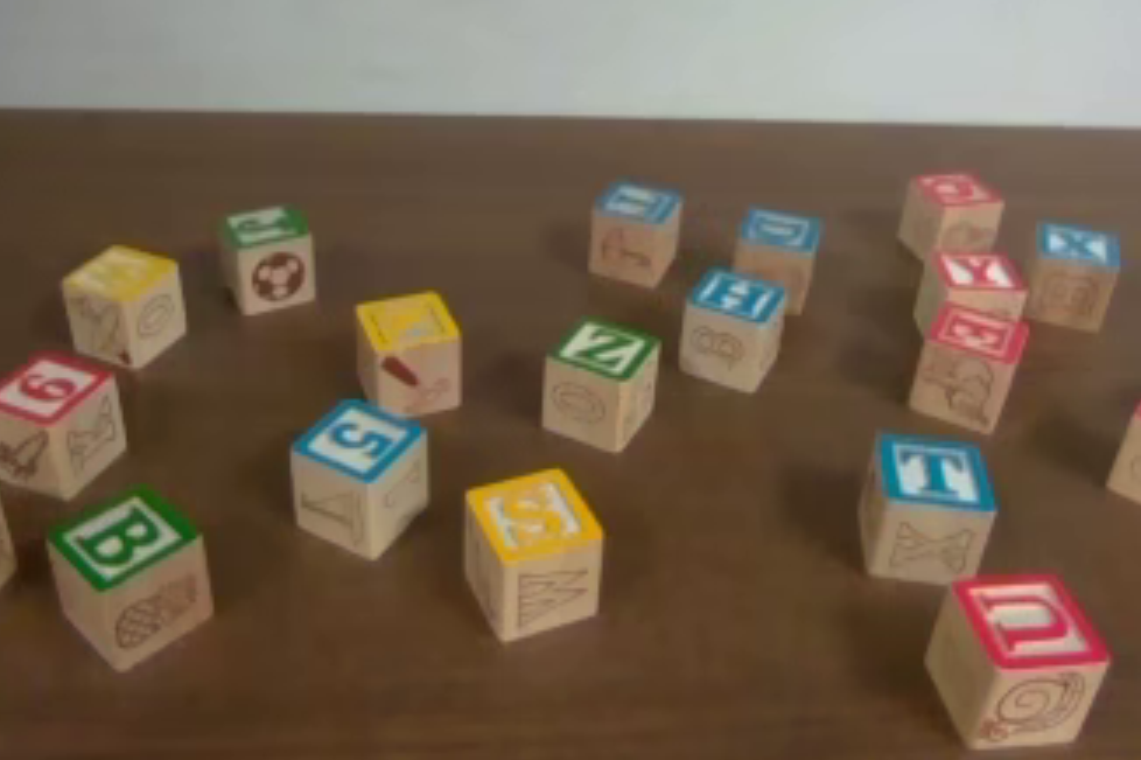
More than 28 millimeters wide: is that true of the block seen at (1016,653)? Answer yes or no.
Yes.
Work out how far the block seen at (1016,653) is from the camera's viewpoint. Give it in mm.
About 276 millimeters.
